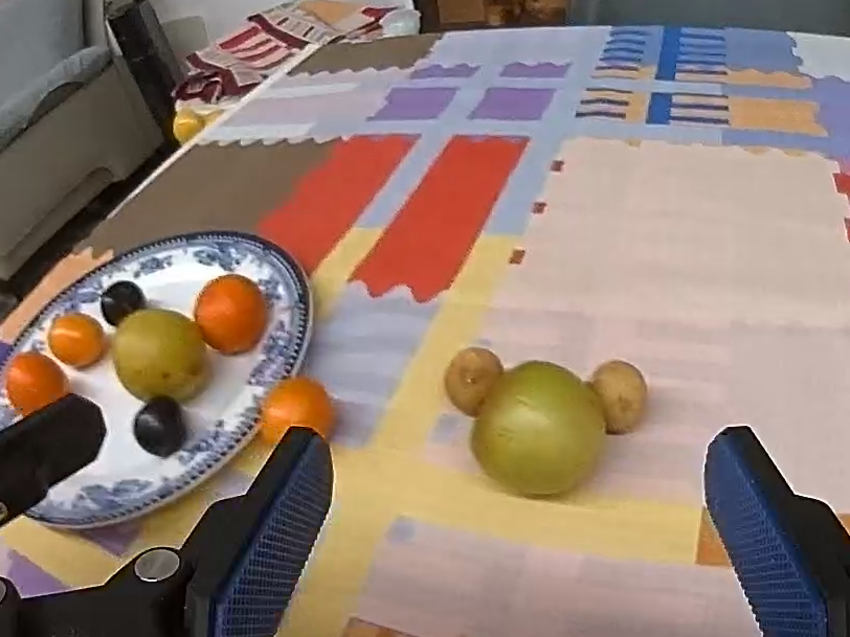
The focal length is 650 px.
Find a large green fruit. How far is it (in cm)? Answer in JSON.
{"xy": [540, 429], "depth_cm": 21.5}
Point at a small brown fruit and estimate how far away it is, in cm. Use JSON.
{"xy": [459, 378], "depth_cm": 26.0}
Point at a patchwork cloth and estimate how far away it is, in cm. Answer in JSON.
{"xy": [825, 245], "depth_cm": 33.0}
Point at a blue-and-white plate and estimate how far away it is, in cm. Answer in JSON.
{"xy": [128, 481], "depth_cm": 23.9}
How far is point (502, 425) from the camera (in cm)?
21.8
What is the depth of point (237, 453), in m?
0.258
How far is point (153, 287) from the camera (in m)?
0.360
